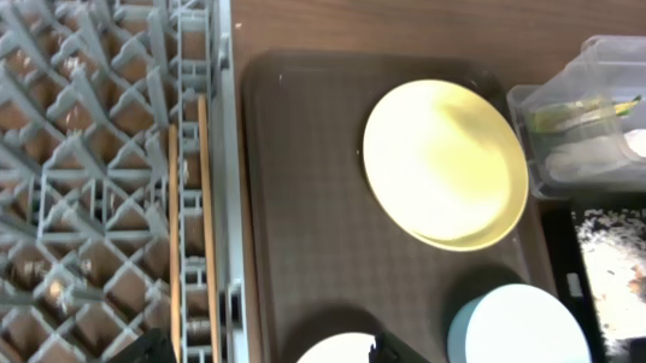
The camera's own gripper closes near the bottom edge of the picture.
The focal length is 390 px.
the 3d offset from hand to the grey dish rack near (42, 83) in hand frame
Head 21.0 cm left, 2.0 cm up and 30.0 cm forward.

18 cm forward along the gripper axis — would that still leave it short of the thin wooden chopstick near (203, 104)?
yes

Figure out whether the thin wooden chopstick near (203, 104) lies left or right of the hand.
left

